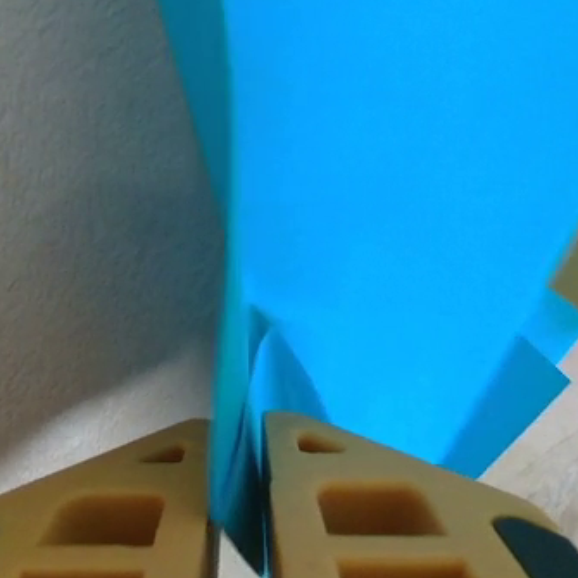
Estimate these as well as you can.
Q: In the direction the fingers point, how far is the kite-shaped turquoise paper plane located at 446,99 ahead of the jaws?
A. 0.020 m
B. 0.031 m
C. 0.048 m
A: C
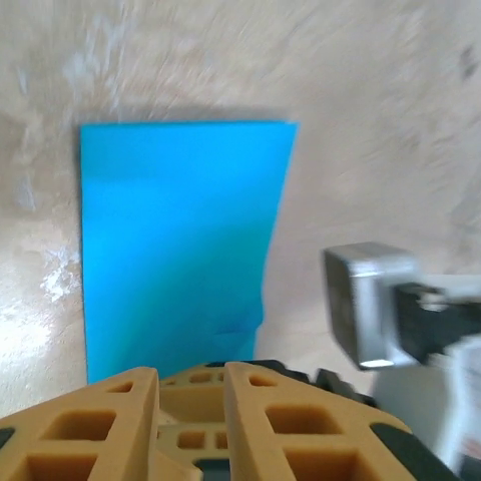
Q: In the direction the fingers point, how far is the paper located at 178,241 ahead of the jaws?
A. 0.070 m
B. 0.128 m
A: A
